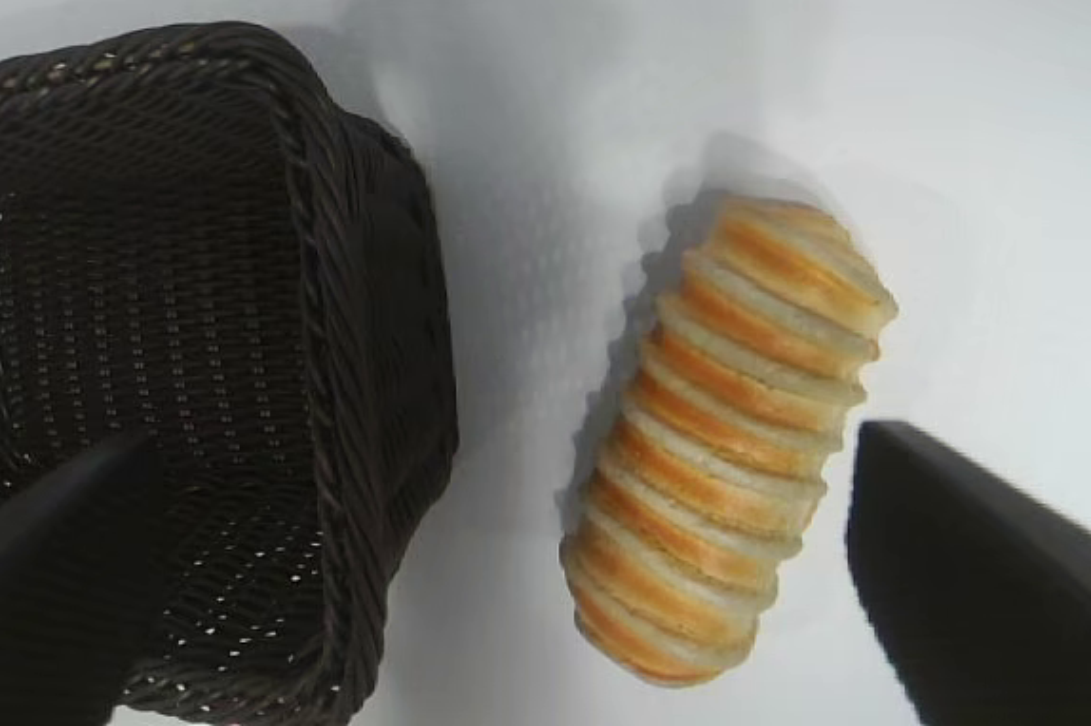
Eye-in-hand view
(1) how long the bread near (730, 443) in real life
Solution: Around 5.4 inches.
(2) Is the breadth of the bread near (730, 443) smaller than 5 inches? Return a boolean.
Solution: True
